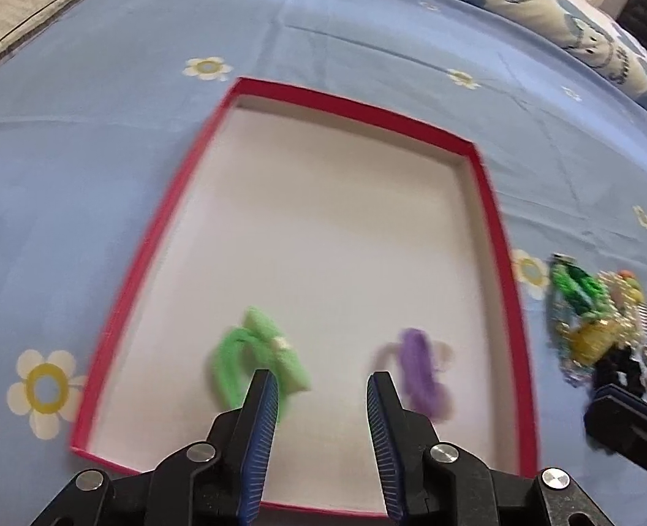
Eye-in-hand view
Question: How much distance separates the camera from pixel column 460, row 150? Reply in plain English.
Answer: I'd say 31.1 cm.

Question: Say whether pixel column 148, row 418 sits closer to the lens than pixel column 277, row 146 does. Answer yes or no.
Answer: Yes

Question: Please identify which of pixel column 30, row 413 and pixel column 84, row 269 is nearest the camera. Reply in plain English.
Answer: Pixel column 30, row 413 is closer.

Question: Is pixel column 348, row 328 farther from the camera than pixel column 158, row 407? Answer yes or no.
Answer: Yes

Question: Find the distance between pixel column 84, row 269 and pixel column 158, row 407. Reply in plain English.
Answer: About 9.0 cm apart.

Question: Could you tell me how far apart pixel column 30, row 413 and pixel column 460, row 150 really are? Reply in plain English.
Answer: Looks like 36.0 cm.

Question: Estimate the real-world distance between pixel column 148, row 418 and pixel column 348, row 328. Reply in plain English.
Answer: It comes to 11.3 cm.

